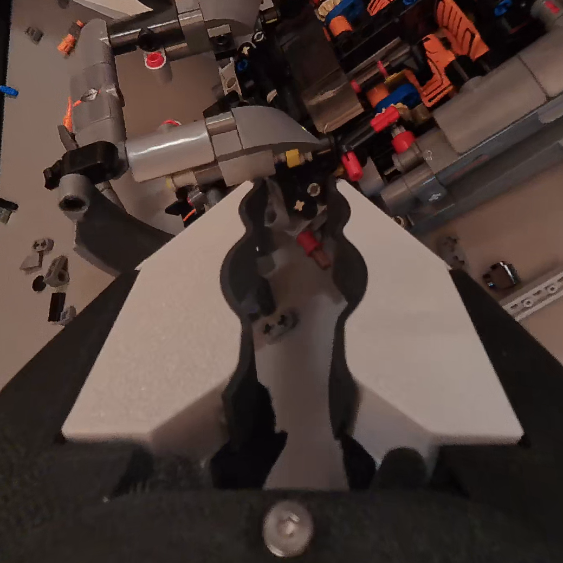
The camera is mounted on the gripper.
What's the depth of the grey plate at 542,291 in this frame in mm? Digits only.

136

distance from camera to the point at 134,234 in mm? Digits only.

137

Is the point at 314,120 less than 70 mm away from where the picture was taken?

No.

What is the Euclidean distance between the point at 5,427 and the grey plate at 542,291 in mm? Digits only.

141

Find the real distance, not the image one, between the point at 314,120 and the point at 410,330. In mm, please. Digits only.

81

